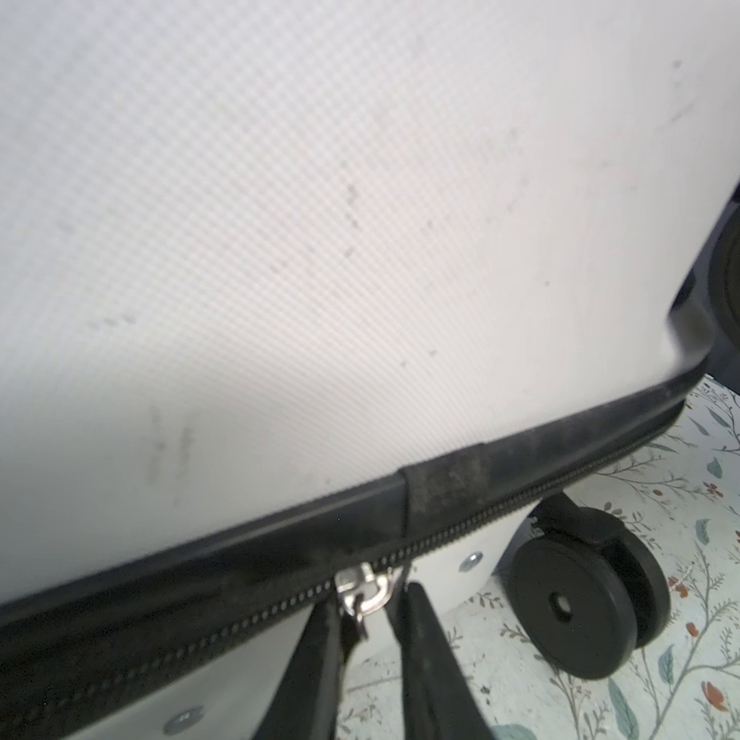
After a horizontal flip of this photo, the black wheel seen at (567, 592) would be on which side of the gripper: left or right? left
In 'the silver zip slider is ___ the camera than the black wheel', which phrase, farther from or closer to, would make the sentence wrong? farther from
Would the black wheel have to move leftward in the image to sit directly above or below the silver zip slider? yes
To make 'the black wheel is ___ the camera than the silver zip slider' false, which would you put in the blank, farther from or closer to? closer to
